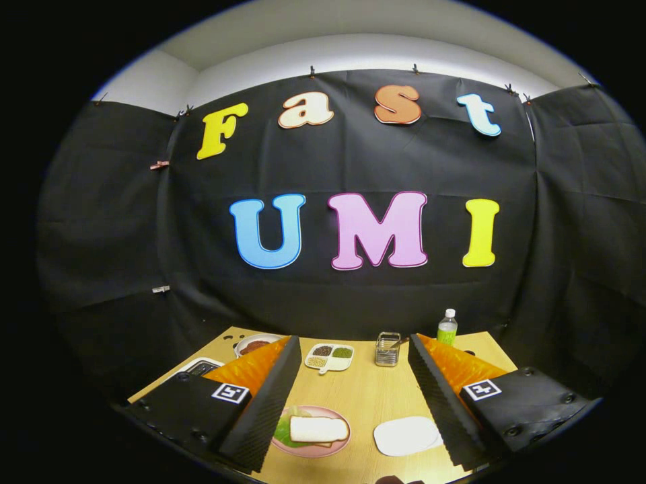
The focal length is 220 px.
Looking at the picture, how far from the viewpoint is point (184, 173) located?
0.939 m

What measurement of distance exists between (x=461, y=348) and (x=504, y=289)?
40.6 cm

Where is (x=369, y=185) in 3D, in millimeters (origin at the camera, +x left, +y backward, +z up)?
(-165, -781, 240)

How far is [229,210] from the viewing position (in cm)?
90.4

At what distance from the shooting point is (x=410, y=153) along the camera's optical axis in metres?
0.739

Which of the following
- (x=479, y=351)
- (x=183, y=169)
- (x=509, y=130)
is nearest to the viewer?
(x=479, y=351)

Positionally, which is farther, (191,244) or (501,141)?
(191,244)

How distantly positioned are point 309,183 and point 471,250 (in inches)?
27.91

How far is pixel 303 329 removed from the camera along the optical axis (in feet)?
2.968

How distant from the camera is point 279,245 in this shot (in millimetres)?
876

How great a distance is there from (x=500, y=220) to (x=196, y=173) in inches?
55.82

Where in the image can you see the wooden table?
[365, 396]

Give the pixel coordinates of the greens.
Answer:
(284, 430)

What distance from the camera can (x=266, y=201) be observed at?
34.13 inches

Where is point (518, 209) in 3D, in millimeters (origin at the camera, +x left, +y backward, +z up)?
(-837, -673, 181)

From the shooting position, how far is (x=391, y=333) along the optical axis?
2.147 feet

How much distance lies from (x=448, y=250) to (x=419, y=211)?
21.1 cm

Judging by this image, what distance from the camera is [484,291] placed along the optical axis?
2.434 feet

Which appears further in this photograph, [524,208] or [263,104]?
[263,104]

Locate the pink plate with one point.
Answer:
[324, 451]
